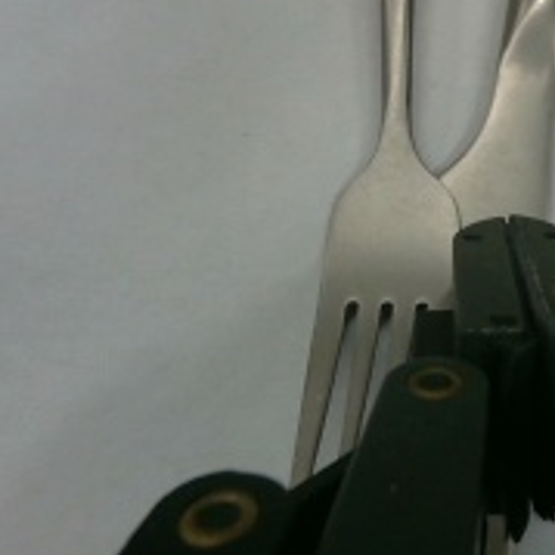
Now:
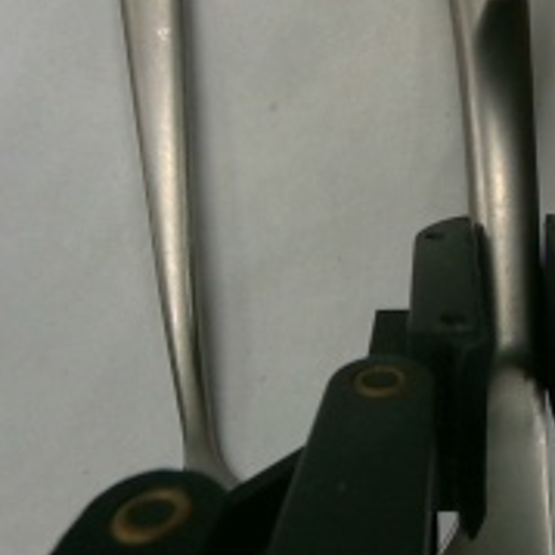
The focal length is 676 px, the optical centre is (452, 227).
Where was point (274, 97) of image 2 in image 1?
out of view
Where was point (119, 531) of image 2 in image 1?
on the gripper
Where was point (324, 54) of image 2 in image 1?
out of view
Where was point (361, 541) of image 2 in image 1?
on the gripper
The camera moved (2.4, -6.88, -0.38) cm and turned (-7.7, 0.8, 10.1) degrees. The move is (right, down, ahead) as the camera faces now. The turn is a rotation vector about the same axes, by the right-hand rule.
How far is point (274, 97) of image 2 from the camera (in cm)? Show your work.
Same point in image 1: out of view, so can't triangulate
Depth ≈ 12.6 cm
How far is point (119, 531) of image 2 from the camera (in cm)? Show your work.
Same point in image 1: it moves with the camera, so can't triangulate
Depth ≈ 5.1 cm
